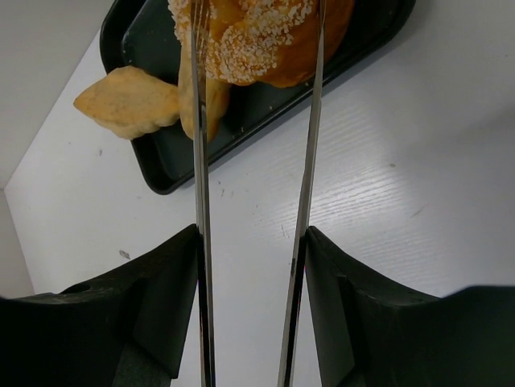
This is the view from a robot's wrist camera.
Tell me which way, left or right, the TCP should go for the tray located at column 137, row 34.

left

Determine if the end effector, advanced 21 cm along its pointing direction, would still be short of the tray. Return a boolean.

true

